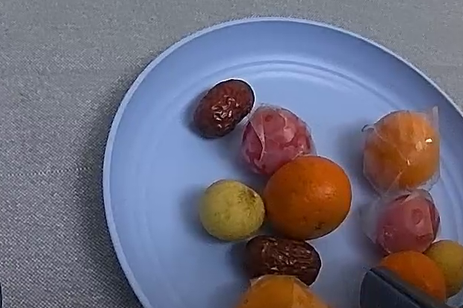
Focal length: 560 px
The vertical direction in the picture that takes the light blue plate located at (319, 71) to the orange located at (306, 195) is down.
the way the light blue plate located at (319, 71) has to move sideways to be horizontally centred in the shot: left.
